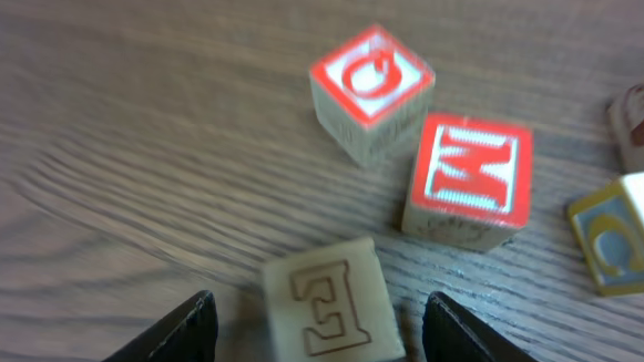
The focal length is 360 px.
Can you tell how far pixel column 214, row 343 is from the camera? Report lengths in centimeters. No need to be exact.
9cm
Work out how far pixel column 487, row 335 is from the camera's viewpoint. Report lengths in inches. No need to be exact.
3in
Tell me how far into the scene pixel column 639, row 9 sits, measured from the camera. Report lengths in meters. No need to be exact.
0.15m
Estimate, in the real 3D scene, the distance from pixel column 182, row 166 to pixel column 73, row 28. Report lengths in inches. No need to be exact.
4in
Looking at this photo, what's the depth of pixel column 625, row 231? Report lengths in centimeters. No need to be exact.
10cm
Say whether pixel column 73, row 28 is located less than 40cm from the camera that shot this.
yes
